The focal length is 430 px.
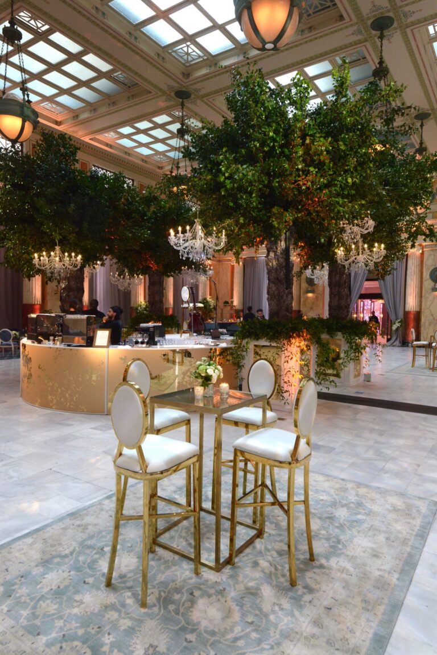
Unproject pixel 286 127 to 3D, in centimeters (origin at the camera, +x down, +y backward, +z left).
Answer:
(-246, -524, -83)

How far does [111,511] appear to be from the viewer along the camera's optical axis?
9.92 ft

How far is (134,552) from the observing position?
2537 millimetres

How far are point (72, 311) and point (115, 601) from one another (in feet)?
21.1

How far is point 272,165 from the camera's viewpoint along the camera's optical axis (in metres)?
5.09

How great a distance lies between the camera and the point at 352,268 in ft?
29.2

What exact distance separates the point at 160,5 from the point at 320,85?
3945 millimetres

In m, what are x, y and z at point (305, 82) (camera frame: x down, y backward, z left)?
(-2.89, -5.05, -1.03)

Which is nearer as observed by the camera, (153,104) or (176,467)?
(176,467)

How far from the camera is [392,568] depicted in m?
2.44

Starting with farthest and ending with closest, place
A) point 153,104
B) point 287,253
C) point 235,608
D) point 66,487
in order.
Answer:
point 153,104 → point 287,253 → point 66,487 → point 235,608

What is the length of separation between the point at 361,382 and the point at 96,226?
608 centimetres

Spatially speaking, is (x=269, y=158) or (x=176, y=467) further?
(x=269, y=158)

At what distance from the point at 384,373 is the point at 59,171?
8.17 m

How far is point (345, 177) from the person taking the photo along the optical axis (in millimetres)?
5125

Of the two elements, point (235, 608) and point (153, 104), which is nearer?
point (235, 608)

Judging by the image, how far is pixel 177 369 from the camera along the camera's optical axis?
5.82 metres

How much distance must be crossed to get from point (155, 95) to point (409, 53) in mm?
5308

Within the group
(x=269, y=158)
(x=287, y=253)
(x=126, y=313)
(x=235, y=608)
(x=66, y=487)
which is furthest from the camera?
(x=126, y=313)

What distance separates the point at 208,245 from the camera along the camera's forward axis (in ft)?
25.2

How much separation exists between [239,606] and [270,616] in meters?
0.16

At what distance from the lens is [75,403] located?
5.85 m

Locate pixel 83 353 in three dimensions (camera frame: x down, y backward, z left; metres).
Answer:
(0.35, -5.70, 1.80)
